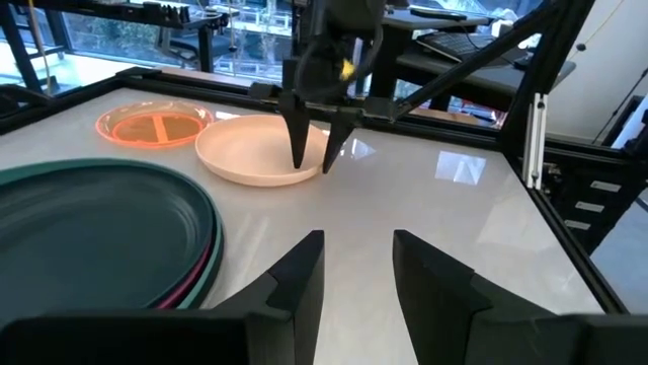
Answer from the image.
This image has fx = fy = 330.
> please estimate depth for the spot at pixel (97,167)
324 millimeters
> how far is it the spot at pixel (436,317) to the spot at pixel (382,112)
311 millimeters
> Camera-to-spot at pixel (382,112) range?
362 millimeters
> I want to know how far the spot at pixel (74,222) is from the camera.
294 millimeters
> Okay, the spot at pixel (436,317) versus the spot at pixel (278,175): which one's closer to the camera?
the spot at pixel (436,317)
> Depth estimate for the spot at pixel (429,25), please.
901 millimeters
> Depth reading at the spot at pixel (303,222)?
355 millimeters
